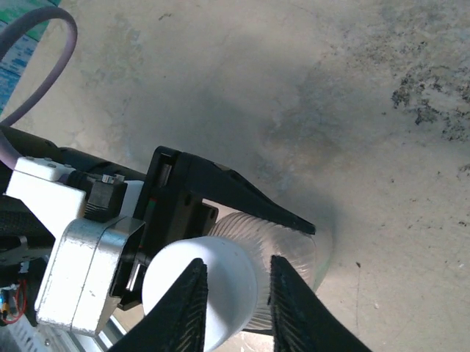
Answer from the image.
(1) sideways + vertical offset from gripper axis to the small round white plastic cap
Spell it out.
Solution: left zero centimetres and down one centimetre
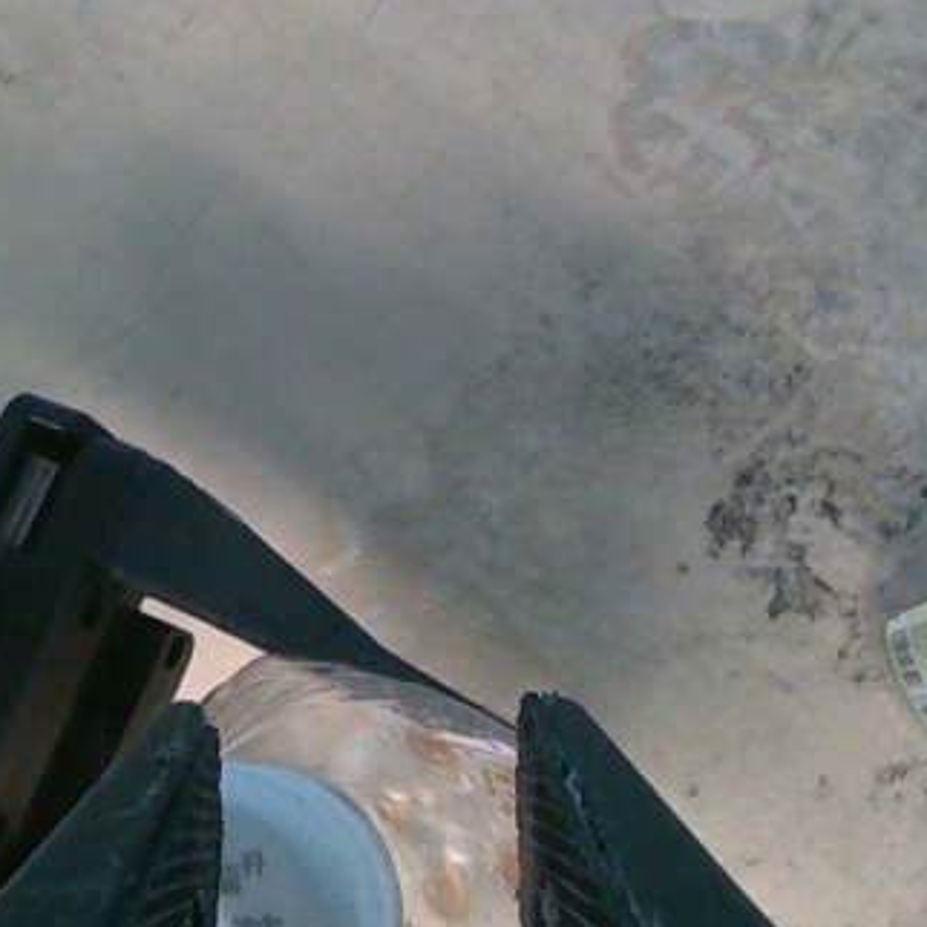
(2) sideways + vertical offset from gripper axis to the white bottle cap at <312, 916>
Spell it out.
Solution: left one centimetre and down three centimetres
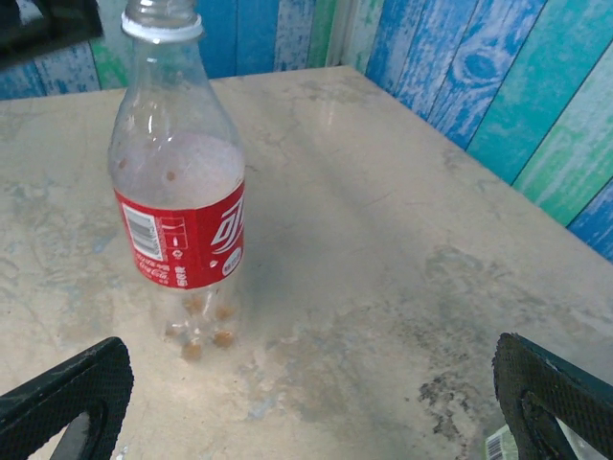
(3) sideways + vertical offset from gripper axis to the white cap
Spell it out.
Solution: left six centimetres and up seven centimetres
